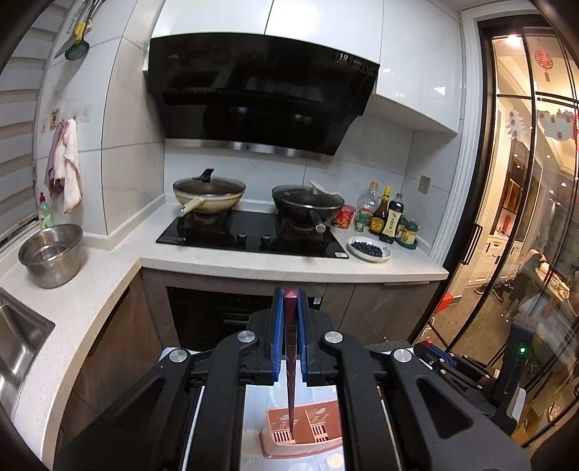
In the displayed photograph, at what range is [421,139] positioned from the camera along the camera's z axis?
1.100 m

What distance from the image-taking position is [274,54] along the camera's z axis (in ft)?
1.964

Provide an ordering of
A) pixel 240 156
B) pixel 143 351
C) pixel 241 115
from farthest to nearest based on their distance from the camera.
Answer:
pixel 240 156 → pixel 241 115 → pixel 143 351

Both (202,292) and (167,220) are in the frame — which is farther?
(167,220)

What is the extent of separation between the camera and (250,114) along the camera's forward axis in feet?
2.940

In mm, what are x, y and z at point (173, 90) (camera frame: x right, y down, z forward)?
(-457, -565, 649)

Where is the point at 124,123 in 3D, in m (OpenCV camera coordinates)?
(-0.602, -0.408, 0.569)

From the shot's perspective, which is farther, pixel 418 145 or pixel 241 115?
pixel 418 145

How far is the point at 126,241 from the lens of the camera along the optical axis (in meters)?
0.688

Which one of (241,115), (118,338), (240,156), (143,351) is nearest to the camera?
(118,338)

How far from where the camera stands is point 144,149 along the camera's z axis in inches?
30.84

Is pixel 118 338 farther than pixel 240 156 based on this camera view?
No

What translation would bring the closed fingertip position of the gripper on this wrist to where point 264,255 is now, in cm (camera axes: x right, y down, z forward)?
(-9.0, 3.9, 66.7)

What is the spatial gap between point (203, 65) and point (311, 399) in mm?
1056

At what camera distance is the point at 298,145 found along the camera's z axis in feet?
3.456

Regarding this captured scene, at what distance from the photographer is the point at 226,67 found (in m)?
0.620

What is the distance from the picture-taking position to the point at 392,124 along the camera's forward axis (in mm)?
1138

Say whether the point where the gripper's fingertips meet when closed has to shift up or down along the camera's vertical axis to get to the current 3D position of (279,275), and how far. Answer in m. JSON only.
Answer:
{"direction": "down", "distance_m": 0.097}

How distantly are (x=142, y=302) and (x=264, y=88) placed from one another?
918 millimetres

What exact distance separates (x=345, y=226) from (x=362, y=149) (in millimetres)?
470

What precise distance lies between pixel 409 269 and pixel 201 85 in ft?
3.733

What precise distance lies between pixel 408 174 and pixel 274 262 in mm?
1059

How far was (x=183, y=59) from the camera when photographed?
21.98 inches

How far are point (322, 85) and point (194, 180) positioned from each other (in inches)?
25.69

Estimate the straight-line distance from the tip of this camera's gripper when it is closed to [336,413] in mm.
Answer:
320

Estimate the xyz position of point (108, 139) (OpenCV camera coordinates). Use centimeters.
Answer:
(-59.9, -31.6, 50.3)

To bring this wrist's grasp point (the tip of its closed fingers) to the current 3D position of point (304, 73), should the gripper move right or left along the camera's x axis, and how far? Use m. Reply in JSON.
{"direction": "right", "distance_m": 0.056}
